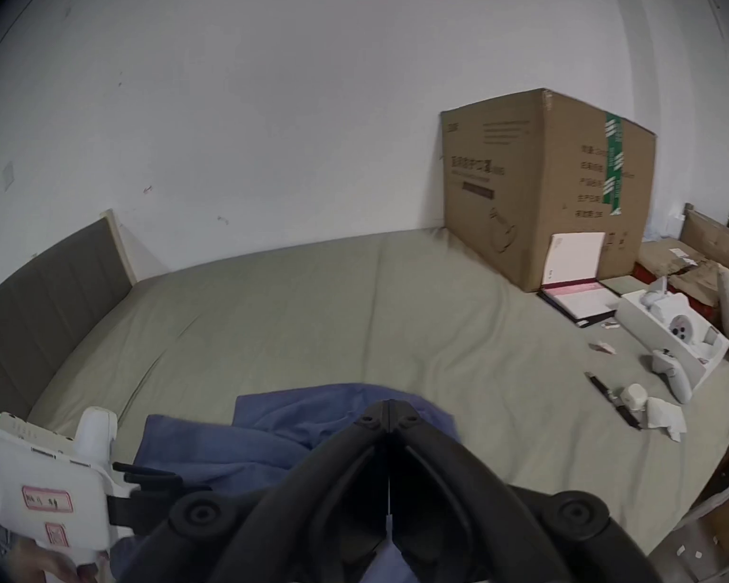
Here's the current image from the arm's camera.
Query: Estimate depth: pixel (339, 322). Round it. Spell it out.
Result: Fifty-seven centimetres
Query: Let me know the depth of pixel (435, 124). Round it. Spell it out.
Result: Ninety-two centimetres
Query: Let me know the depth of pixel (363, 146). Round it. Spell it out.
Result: Ninety-five centimetres
